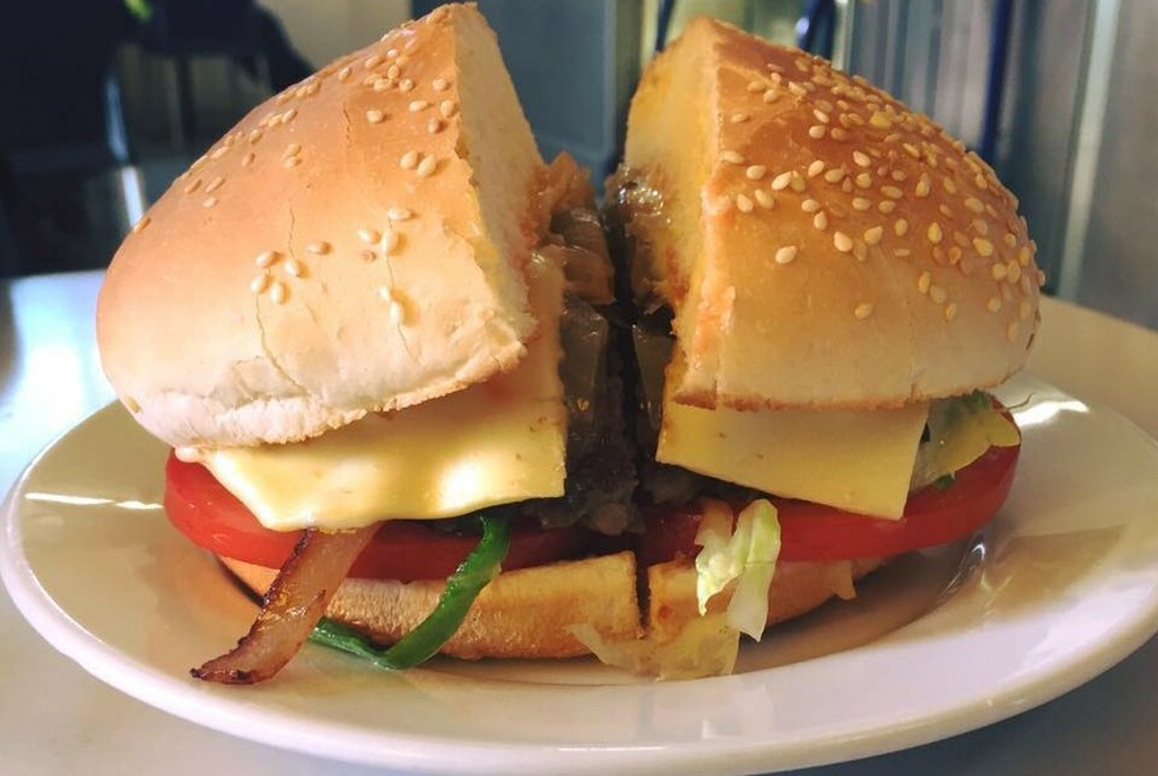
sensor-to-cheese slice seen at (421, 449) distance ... 0.22 m.
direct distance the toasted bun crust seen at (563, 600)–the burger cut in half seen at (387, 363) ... 0.04 m.
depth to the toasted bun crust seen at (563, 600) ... 0.22 m.
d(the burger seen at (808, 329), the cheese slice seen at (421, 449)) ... 0.05 m.
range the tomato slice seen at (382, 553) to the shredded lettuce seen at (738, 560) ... 0.05 m.
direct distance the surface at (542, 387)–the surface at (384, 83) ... 0.05 m.
